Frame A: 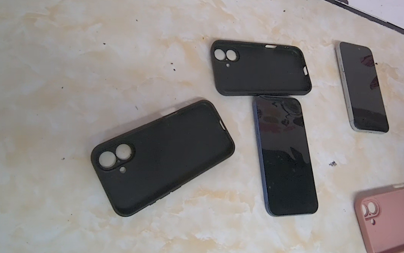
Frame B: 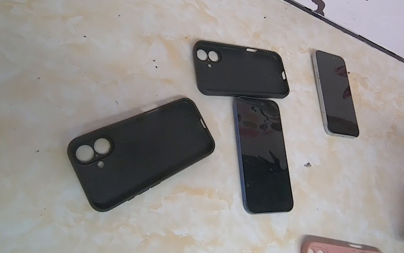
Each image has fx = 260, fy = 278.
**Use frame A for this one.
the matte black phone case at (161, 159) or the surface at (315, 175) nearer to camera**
Between the matte black phone case at (161, 159) and the surface at (315, 175), the one closer to the camera is the matte black phone case at (161, 159).

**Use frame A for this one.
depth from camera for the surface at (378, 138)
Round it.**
The image puts the surface at (378, 138) at a depth of 38cm.

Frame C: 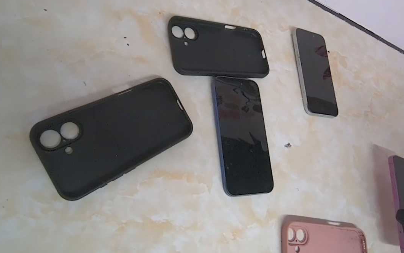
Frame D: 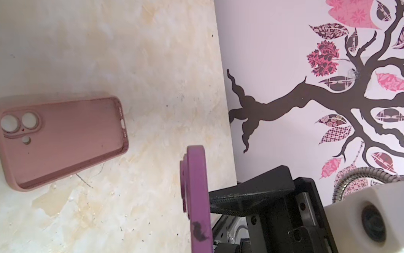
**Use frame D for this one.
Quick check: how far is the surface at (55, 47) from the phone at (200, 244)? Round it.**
A string stretched from the surface at (55, 47) to the phone at (200, 244) would measure 28cm.

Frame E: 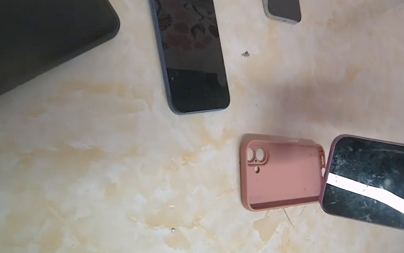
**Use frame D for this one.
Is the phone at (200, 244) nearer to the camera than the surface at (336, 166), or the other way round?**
Of the two, the surface at (336, 166) and the phone at (200, 244), the one nearest the camera is the phone at (200, 244).

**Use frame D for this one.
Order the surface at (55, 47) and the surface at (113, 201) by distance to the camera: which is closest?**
Checking the surface at (55, 47) against the surface at (113, 201), the one with less depth is the surface at (55, 47).

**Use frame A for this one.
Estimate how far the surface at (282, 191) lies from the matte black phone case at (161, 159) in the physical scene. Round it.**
The matte black phone case at (161, 159) and the surface at (282, 191) are 15cm apart.

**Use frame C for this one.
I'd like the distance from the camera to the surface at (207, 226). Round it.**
The distance from the camera to the surface at (207, 226) is 28cm.

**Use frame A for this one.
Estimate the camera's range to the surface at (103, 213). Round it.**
The surface at (103, 213) appears at a camera distance of 25cm.

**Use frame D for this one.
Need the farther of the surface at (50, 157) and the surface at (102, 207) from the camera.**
Of the two, the surface at (50, 157) and the surface at (102, 207), the farther is the surface at (102, 207).

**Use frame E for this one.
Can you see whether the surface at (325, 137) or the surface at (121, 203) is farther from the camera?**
Ranking the surface at (325, 137) and the surface at (121, 203) by depth, the farther comes out as the surface at (325, 137).

